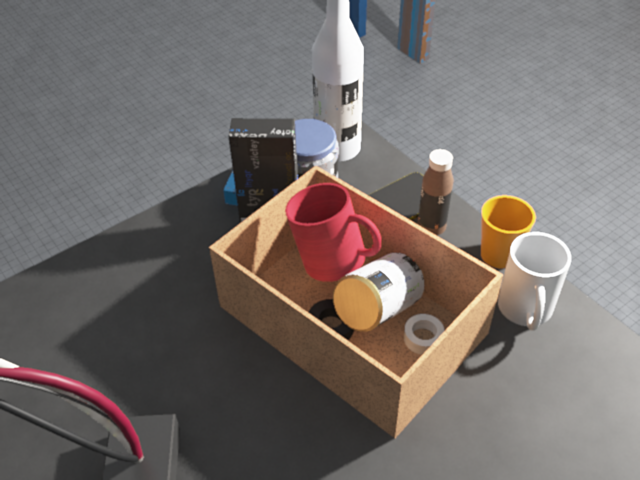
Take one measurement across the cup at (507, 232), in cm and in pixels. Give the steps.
Actual size ≈ 6.3 cm
Edges: (481, 232), (528, 232)
Size in the image = 528 − 481 = 47 px
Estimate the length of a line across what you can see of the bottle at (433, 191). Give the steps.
Actual size ≈ 4.2 cm
Edges: (421, 190), (450, 194)
Size in the image = √((450 − 421)² + (194 − 190)²) = 29 px
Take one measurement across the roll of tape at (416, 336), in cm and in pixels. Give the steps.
Actual size ≈ 5.3 cm
Edges: (407, 346), (434, 318)
Size in the image = √((434 − 407)² + (346 − 318)²) = 39 px
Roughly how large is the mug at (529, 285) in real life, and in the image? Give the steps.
Actual size ≈ 12.4 cm
Edges: (516, 323), (547, 235)
Size in the image = √((547 − 516)² + (323 − 235)²) = 93 px
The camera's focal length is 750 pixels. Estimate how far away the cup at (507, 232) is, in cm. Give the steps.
Distance = focal length × actual size / size in the image = 750 × 6.3 / 47 = 100.5 cm
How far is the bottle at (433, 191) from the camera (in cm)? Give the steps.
Distance = focal length × actual size / size in the image = 750 × 4.2 / 29 = 108.6 cm
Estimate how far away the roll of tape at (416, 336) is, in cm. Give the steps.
Distance = focal length × actual size / size in the image = 750 × 5.3 / 39 = 101.9 cm
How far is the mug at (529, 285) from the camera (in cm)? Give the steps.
Distance = focal length × actual size / size in the image = 750 × 12.4 / 93 = 100.0 cm
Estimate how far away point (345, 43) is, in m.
1.073
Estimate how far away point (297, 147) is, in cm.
106.5
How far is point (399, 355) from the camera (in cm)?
96.2
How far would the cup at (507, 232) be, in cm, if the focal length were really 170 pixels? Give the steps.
Distance = focal length × actual size / size in the image = 170 × 6.3 / 47 = 22.8 cm
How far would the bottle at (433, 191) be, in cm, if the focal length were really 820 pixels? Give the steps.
Distance = focal length × actual size / size in the image = 820 × 4.2 / 29 = 118.8 cm
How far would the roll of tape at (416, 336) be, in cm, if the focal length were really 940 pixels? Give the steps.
Distance = focal length × actual size / size in the image = 940 × 5.3 / 39 = 127.7 cm
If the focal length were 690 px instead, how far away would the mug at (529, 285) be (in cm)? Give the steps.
Distance = focal length × actual size / size in the image = 690 × 12.4 / 93 = 92.0 cm
